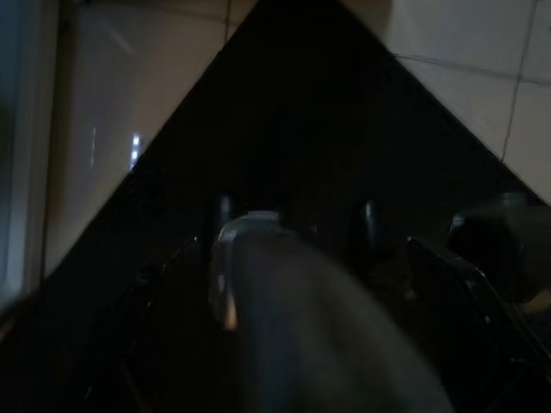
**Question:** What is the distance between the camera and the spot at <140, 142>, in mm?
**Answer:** 561 millimetres

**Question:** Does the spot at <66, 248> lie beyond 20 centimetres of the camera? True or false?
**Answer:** True

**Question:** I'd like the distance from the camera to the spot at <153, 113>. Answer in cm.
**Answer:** 56.4 centimetres

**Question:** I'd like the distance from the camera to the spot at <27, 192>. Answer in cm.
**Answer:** 49.3 centimetres

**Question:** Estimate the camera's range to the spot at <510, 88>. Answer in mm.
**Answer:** 658 millimetres

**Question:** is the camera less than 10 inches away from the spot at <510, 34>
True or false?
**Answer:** False

